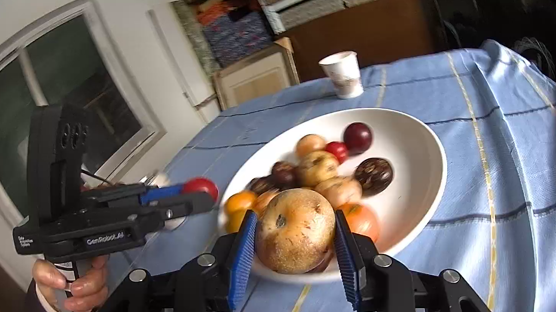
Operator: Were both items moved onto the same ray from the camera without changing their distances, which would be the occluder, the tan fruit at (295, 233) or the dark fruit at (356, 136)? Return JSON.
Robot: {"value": "the tan fruit"}
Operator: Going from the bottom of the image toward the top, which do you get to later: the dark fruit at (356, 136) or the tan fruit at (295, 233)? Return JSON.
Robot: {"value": "the dark fruit"}
